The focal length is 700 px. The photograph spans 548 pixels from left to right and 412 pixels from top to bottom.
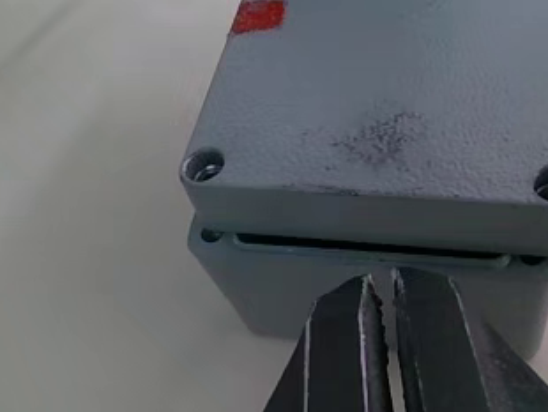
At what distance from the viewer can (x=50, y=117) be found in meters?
0.22

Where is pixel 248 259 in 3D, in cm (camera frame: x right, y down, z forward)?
(-0.4, 1.0, 12.6)

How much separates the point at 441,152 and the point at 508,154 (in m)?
0.01

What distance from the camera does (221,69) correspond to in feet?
0.43

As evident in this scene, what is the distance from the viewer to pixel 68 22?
0.24 meters

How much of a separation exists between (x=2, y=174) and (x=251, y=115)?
11.2 centimetres

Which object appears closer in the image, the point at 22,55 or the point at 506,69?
the point at 506,69

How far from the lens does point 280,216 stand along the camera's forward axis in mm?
116

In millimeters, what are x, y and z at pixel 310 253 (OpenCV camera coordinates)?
(7, 8, 121)

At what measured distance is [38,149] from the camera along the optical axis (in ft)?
0.69

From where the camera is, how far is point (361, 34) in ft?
0.42

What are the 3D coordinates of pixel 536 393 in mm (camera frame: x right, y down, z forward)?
(28, 20, 71)

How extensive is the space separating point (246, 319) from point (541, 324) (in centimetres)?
6.1

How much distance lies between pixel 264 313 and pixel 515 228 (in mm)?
60

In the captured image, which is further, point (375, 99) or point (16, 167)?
point (16, 167)

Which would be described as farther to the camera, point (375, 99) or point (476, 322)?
point (375, 99)

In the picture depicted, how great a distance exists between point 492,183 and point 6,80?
17.6 centimetres

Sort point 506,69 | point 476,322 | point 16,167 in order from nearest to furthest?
point 476,322 < point 506,69 < point 16,167

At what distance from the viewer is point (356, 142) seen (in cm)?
11.2

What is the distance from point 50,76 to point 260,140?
130 millimetres

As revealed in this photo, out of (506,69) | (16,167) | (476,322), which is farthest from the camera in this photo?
(16,167)

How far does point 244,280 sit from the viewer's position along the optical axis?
0.440 feet

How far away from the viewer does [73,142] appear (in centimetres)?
20.8
